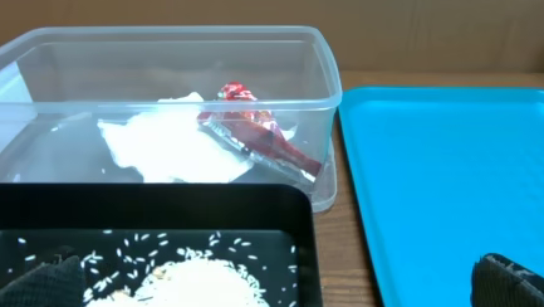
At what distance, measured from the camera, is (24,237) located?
32.8 centimetres

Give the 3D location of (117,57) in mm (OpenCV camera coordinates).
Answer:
(-174, -109, 456)

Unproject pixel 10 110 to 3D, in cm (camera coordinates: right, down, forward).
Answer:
(-18.8, -3.1, 29.4)

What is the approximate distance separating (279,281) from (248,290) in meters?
0.023

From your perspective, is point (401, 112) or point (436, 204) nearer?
point (436, 204)

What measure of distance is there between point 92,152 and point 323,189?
0.640ft

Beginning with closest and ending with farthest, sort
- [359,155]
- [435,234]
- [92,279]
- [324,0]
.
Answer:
[92,279] → [435,234] → [359,155] → [324,0]

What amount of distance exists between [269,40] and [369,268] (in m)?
0.263

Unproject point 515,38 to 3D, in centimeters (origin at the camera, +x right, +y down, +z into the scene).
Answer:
(35.7, -16.8, 57.7)

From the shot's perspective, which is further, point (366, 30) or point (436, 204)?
point (366, 30)

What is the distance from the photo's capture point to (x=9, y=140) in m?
0.314

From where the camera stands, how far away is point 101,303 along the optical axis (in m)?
0.278

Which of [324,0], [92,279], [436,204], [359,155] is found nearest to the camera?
[92,279]

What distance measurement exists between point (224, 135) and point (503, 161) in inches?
11.41

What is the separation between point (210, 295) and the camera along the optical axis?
282mm

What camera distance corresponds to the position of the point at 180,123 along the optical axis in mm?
306

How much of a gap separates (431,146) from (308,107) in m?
0.201

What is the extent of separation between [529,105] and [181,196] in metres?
0.452

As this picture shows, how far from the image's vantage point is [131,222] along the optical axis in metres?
0.332

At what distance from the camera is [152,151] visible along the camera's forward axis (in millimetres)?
323

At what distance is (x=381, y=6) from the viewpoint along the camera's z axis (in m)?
0.556

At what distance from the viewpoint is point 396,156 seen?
0.418 m
